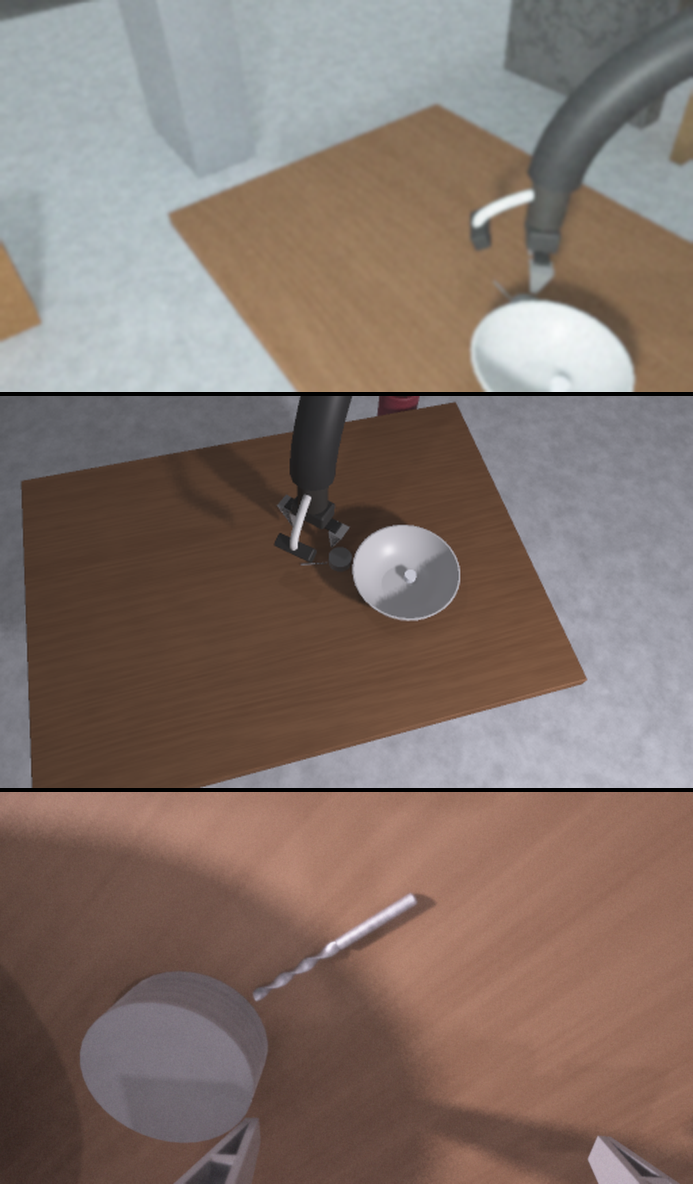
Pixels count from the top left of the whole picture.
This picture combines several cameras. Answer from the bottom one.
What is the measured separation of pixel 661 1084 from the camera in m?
0.124

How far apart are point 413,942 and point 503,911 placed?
0.074ft

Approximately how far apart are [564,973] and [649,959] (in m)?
0.021

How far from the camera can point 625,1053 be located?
0.120 meters

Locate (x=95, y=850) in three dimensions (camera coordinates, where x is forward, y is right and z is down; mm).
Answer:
(101, -59, -33)

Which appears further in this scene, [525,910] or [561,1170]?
[561,1170]

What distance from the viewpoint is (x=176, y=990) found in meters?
0.104

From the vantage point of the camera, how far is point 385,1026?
0.119 meters

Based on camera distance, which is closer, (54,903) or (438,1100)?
(54,903)

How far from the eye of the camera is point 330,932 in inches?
4.24

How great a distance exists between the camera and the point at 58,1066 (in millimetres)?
129

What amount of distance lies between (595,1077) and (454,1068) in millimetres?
41

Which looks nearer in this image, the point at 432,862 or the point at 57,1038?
the point at 432,862

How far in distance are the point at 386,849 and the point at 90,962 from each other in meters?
0.083

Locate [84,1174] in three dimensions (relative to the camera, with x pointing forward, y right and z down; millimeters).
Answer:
(150, -92, 65)

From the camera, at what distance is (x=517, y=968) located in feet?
0.361

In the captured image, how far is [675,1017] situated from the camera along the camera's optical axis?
0.376ft

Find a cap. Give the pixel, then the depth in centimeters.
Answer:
(176,1057), 10.4 centimeters
